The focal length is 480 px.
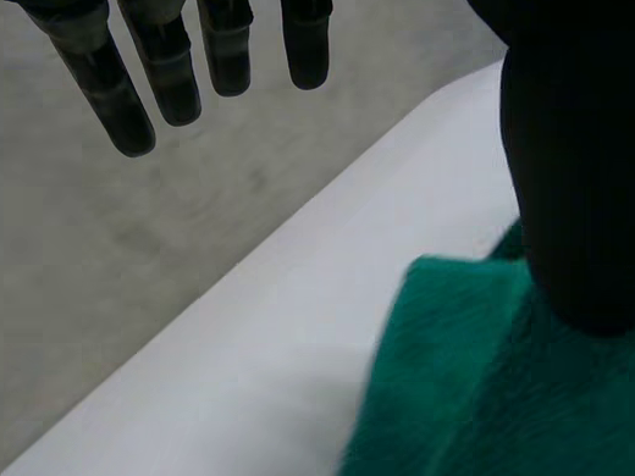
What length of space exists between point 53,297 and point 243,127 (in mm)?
320

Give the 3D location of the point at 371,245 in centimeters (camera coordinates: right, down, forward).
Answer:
(4.5, 0.7, 39.9)

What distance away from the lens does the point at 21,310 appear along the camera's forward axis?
1.585 feet

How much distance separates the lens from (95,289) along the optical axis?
0.53 m

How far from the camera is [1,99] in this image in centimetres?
49.5

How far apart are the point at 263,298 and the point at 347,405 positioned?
0.731ft

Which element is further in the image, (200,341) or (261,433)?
(200,341)

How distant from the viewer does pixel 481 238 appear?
30.2 centimetres

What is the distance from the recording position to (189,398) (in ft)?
1.14

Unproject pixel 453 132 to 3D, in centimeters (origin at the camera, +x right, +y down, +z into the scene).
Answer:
(15.8, -12.3, 56.0)

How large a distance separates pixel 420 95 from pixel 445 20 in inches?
7.59

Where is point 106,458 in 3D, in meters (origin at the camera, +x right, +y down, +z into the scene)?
(-0.154, 0.161, 0.344)

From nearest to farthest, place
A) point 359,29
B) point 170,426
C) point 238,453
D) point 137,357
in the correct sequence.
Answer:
1. point 238,453
2. point 170,426
3. point 137,357
4. point 359,29

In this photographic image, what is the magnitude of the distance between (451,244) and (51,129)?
44.4 centimetres

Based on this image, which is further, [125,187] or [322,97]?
[322,97]

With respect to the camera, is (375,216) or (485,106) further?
(485,106)

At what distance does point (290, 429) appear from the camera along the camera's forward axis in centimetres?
24.7

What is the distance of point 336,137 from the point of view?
756 millimetres

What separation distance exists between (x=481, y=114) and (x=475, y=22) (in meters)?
0.57

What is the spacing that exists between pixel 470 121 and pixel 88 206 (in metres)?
0.45

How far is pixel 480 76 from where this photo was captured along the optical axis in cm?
74.7

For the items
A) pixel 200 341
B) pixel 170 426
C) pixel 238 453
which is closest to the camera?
pixel 238 453

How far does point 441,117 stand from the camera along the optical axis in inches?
25.95
